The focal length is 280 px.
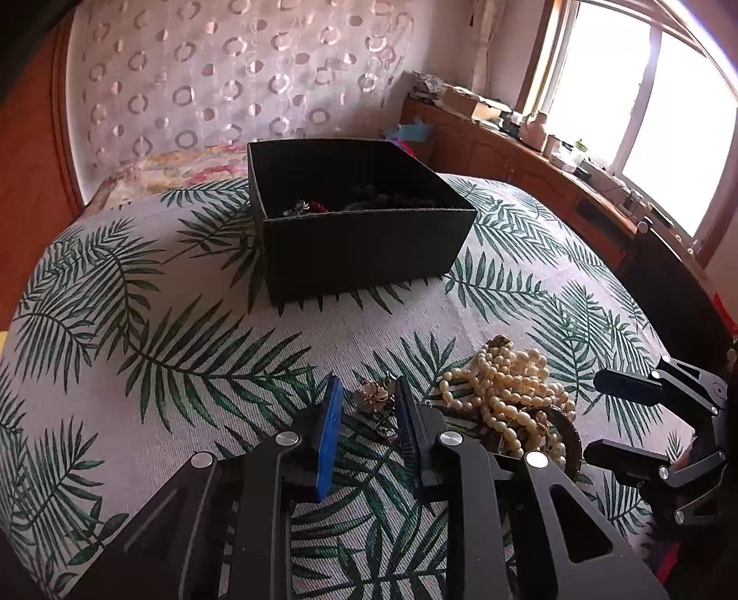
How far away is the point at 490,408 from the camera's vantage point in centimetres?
12.8

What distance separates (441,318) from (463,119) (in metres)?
1.74

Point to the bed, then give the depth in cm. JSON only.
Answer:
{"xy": [194, 323], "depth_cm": 13.7}

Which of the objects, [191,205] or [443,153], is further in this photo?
[443,153]

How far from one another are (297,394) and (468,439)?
0.264 feet

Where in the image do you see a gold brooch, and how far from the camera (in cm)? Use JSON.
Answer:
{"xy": [375, 393], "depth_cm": 12.9}

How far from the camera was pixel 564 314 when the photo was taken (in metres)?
0.20

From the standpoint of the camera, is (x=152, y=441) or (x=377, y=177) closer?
(x=152, y=441)

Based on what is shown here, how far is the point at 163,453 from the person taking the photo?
3.57 inches

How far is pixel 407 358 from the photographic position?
0.15 meters

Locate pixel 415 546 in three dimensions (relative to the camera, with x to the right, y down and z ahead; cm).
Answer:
(1.9, 9.6, 8.8)

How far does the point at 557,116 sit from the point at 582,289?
1.91 metres

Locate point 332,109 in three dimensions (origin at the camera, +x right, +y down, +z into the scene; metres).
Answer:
(-0.251, -1.437, 1.607)

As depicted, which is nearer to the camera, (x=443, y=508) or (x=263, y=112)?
(x=443, y=508)

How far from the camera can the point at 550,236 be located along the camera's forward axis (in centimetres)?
30.1

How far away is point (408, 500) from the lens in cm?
10.1

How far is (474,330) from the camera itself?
0.563 ft

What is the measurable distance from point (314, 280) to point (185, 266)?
9.7 cm

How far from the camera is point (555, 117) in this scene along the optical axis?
122.8 centimetres
